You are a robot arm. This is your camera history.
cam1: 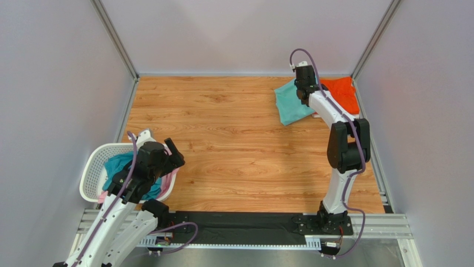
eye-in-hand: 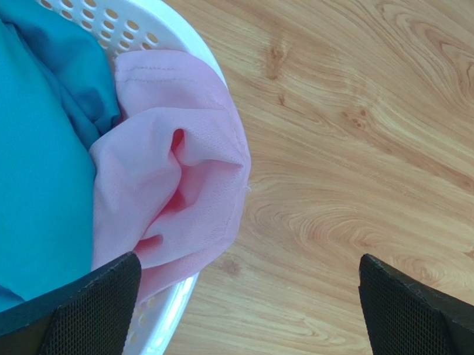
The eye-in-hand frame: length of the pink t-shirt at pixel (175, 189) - 12.5 centimeters
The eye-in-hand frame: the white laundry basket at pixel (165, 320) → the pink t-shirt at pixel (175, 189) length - 7.2 centimeters
